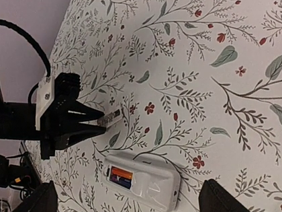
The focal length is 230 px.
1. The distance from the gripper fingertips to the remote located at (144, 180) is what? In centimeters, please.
16.1 cm
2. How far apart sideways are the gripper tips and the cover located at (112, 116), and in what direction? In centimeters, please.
left: 2.1 cm
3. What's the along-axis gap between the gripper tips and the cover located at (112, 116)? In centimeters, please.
24.3 cm
